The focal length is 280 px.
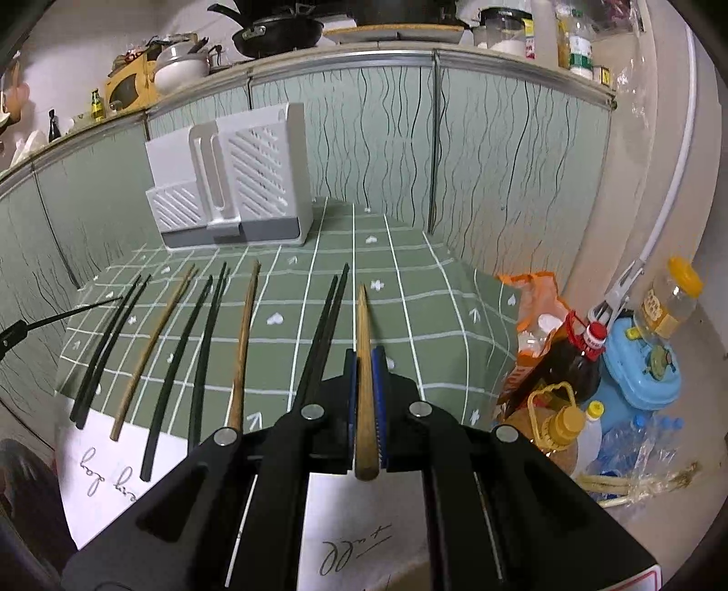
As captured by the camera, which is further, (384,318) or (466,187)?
(466,187)

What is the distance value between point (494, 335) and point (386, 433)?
0.231 meters

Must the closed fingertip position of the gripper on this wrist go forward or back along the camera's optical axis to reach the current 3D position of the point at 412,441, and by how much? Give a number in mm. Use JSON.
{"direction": "back", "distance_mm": 58}

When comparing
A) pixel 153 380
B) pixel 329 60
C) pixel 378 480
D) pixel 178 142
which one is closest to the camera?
pixel 378 480

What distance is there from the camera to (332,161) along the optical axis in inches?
24.50

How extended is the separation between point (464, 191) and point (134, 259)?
68.9cm

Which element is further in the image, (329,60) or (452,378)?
(329,60)

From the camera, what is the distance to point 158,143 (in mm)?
280

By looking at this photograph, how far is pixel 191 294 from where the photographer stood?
28.7 centimetres

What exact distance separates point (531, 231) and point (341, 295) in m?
0.567

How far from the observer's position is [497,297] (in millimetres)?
313

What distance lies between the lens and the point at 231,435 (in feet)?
0.215

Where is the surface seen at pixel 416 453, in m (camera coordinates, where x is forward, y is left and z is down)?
(0.067, -0.015, 0.046)

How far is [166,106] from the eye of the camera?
1.845ft

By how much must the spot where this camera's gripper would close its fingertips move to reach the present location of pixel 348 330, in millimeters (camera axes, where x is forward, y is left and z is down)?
(115, 12, -2)

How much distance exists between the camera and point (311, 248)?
35.5 cm

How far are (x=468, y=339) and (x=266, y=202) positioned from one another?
0.904 ft

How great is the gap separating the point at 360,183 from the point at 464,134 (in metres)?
0.275

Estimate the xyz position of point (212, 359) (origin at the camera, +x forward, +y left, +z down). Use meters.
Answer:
(0.215, 0.130, 0.061)

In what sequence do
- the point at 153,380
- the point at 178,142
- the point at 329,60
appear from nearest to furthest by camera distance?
the point at 153,380 < the point at 178,142 < the point at 329,60

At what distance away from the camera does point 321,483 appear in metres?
0.141

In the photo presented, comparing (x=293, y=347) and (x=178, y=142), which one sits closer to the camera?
(x=293, y=347)

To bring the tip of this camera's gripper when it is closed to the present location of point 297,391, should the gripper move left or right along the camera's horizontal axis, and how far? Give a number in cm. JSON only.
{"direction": "left", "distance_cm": 4.9}

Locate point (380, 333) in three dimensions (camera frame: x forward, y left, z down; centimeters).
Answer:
(24.1, -1.7, 3.7)

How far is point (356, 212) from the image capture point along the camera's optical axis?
17.47 inches

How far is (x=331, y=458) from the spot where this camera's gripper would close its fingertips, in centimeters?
6.5

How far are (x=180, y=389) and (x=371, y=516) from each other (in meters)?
0.178
